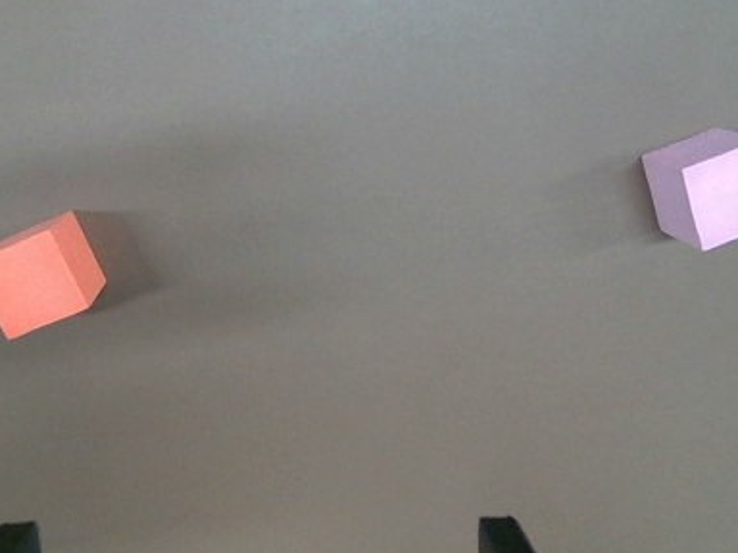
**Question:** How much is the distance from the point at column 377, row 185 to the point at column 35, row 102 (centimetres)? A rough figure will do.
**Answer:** ~25 cm

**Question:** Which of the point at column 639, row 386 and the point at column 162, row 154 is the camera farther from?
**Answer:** the point at column 639, row 386

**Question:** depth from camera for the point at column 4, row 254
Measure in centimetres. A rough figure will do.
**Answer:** ~47 cm

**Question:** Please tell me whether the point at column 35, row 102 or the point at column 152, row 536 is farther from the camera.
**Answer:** the point at column 152, row 536

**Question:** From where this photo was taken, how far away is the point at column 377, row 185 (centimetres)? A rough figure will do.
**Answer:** ~55 cm

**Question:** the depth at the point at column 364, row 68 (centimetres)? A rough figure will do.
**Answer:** ~52 cm

